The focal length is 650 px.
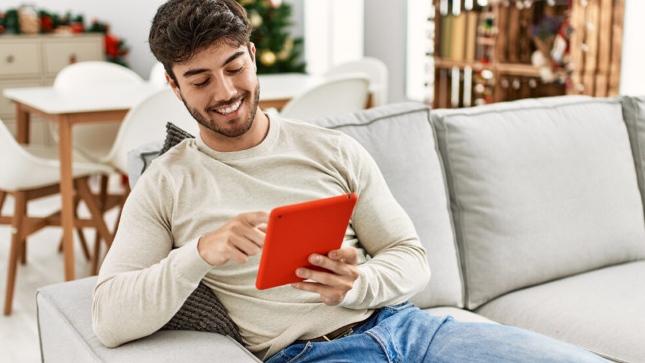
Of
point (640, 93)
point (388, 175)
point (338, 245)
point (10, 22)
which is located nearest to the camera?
point (338, 245)

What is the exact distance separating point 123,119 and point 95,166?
0.23 meters

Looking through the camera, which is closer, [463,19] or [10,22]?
[463,19]

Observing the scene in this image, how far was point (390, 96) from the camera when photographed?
5114mm

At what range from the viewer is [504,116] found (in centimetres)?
178

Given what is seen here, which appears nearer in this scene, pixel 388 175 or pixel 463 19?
pixel 388 175

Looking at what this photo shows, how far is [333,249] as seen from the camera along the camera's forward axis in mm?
1030

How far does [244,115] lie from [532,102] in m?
0.99

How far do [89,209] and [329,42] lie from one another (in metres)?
3.57

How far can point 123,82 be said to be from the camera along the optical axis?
11.7 feet

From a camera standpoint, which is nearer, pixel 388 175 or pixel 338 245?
pixel 338 245

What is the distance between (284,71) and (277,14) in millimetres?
442

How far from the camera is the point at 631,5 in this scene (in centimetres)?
317

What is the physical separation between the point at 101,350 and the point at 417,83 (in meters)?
4.14

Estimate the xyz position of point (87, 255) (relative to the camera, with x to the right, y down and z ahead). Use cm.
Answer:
(-111, 35, 308)

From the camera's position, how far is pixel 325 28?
5.90 meters

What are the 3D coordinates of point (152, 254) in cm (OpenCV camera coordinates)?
(-30, 13, 116)

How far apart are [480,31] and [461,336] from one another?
9.72 ft

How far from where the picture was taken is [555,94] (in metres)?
3.40

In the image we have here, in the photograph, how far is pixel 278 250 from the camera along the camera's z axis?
3.11 ft

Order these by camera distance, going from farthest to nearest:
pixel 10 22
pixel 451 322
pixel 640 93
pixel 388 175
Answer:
pixel 10 22 > pixel 640 93 > pixel 388 175 > pixel 451 322

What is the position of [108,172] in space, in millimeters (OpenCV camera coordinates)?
(-911, -38, 2780)

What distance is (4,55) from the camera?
471 cm
